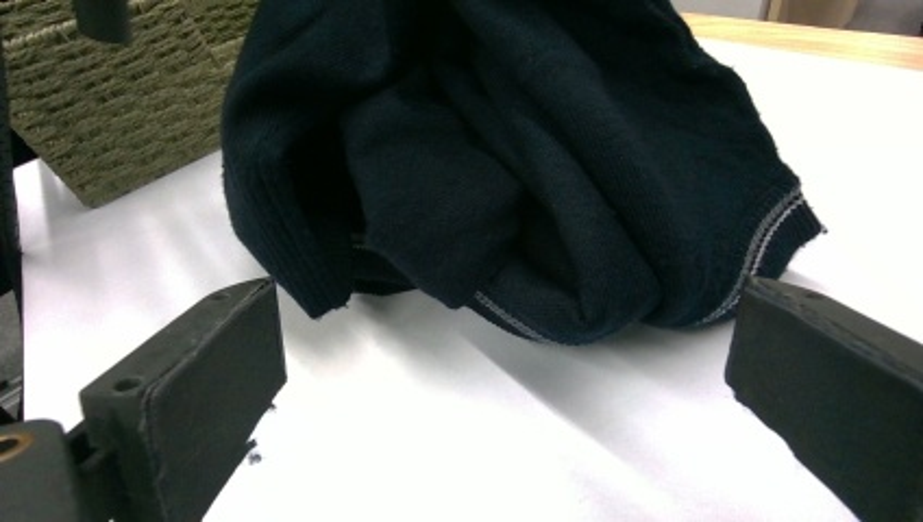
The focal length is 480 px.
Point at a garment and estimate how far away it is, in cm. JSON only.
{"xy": [512, 142], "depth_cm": 17.7}
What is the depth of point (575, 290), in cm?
16.3
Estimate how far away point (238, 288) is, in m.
0.085
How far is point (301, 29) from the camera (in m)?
0.183
